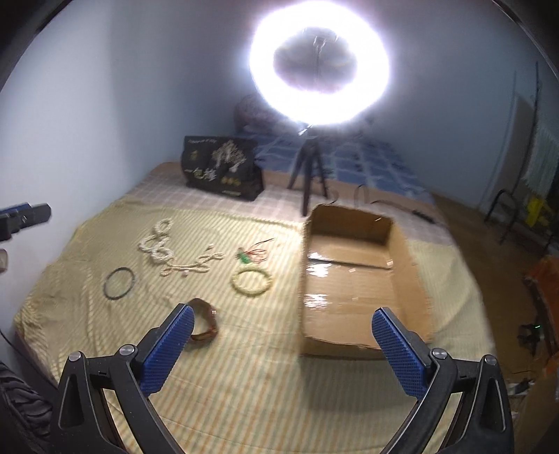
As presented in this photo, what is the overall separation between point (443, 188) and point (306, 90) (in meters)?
1.816

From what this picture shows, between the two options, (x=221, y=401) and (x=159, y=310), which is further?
(x=159, y=310)

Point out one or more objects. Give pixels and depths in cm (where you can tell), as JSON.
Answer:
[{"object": "clothes rack", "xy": [535, 168]}, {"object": "brown leather bracelet", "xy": [204, 323]}, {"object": "open cardboard box", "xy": [360, 279], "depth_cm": 33.6}]

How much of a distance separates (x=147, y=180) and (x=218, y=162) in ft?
1.015

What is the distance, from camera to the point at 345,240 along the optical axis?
1.338 feet

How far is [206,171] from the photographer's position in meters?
0.514

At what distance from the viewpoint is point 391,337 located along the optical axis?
0.269 ft

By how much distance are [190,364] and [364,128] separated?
1.254 m

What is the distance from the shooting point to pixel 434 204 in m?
0.624

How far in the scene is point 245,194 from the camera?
0.511m

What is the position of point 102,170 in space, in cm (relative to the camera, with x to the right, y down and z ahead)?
(-50.6, -20.5, 42.5)

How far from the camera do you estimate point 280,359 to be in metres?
0.238

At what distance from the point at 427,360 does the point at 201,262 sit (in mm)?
353

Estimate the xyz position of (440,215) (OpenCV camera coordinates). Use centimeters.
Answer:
(51.5, -8.7, 55.3)

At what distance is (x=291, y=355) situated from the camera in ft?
0.798

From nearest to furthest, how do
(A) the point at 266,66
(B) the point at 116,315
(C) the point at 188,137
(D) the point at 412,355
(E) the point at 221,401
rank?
(D) the point at 412,355, (E) the point at 221,401, (B) the point at 116,315, (A) the point at 266,66, (C) the point at 188,137

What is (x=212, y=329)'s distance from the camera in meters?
0.248

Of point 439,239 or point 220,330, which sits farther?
point 439,239
